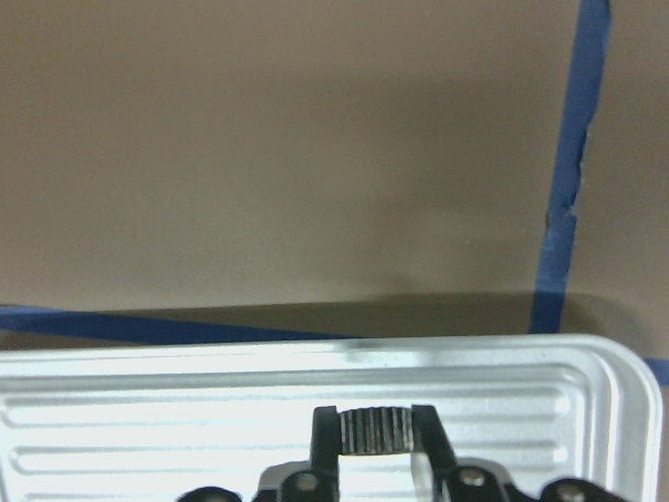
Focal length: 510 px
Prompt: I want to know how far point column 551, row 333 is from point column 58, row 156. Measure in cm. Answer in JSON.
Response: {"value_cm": 18.1}

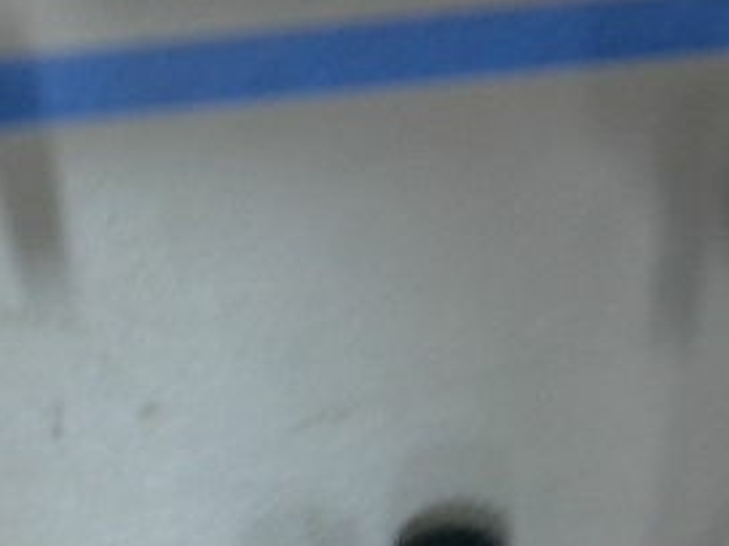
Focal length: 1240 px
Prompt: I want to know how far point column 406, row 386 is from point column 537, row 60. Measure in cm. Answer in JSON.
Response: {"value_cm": 5.7}

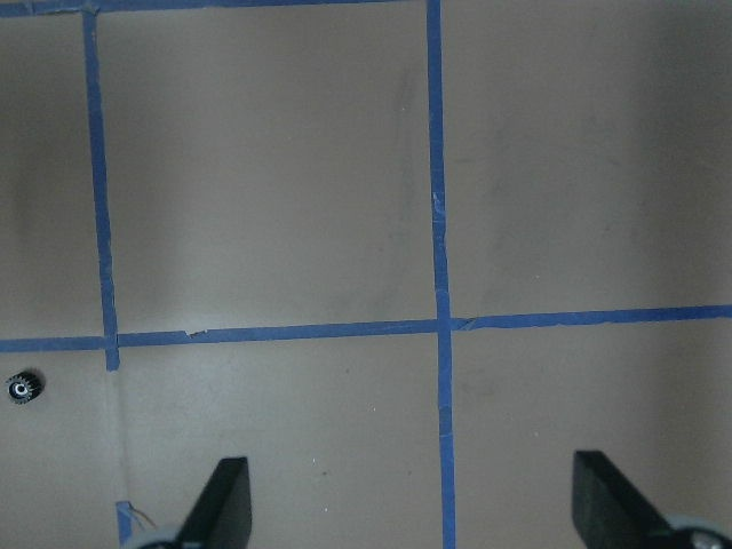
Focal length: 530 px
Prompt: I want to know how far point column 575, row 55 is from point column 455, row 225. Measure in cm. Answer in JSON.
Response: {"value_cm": 14.9}

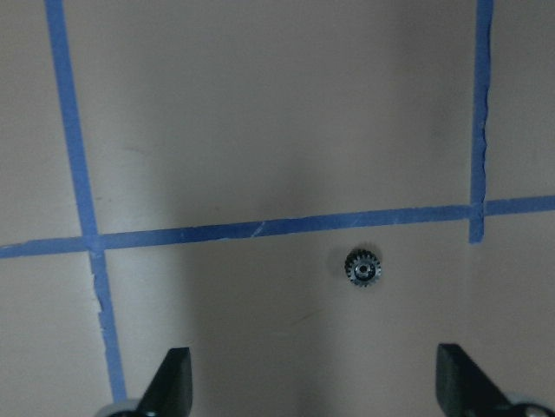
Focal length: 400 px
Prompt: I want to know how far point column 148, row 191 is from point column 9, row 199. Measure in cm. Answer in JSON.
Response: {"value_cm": 8.6}

